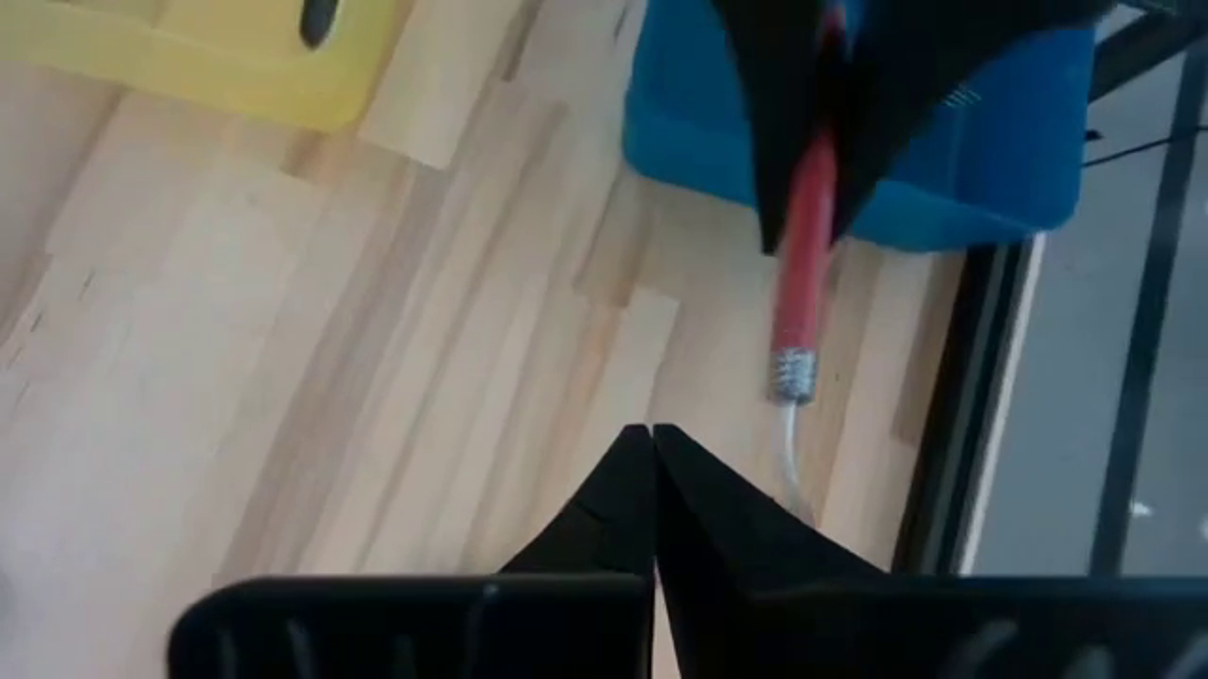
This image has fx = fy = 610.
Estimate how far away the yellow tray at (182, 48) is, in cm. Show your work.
Actual size: about 13.1 cm
Edges: (48, 65), (378, 65)
Size in pixels = 378 - 48 = 330 px
Distance from the camera = focal length * actual size / size in pixels = 610 * 13.1 / 330 = 24.2 cm
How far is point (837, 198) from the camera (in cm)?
14.3
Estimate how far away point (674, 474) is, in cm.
8.3
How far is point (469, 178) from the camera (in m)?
0.273
